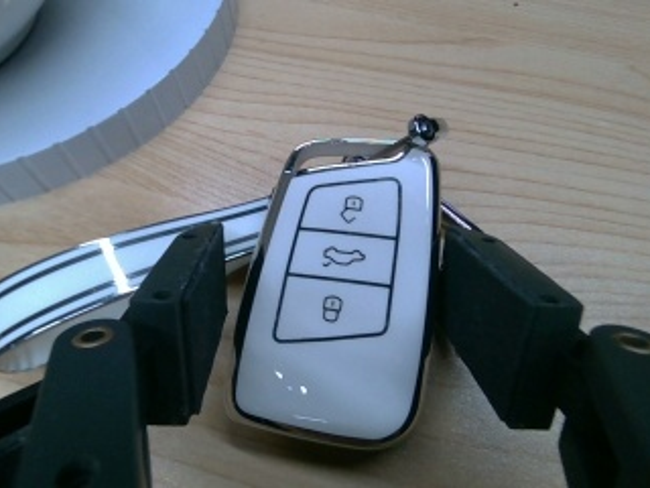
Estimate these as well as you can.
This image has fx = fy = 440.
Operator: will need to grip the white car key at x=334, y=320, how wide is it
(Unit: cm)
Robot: 4 cm
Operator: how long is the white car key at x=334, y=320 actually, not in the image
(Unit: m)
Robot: 0.06 m
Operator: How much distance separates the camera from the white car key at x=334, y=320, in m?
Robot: 0.09 m
